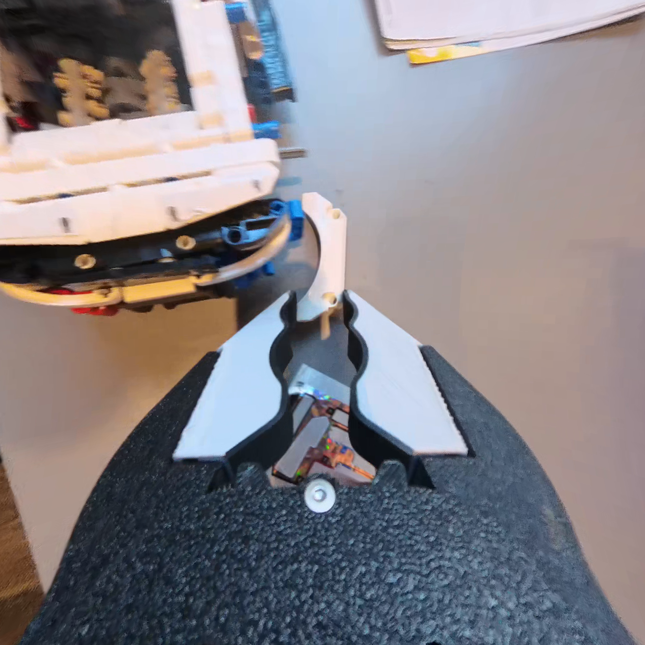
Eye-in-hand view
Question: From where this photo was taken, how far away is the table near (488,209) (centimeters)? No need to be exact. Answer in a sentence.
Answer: Along the camera's viewing axis, the table near (488,209) is 17 cm out.

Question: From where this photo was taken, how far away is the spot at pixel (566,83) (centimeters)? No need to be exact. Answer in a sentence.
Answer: Along the camera's viewing axis, the spot at pixel (566,83) is 18 cm out.

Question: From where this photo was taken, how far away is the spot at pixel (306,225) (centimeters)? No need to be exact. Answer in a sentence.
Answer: Along the camera's viewing axis, the spot at pixel (306,225) is 16 cm out.

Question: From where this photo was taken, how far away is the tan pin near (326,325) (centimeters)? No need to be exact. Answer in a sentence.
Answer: Along the camera's viewing axis, the tan pin near (326,325) is 16 cm out.

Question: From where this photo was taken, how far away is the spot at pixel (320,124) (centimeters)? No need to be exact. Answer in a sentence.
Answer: Along the camera's viewing axis, the spot at pixel (320,124) is 16 cm out.

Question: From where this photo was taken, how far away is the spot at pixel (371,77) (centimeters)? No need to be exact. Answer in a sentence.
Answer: Along the camera's viewing axis, the spot at pixel (371,77) is 17 cm out.

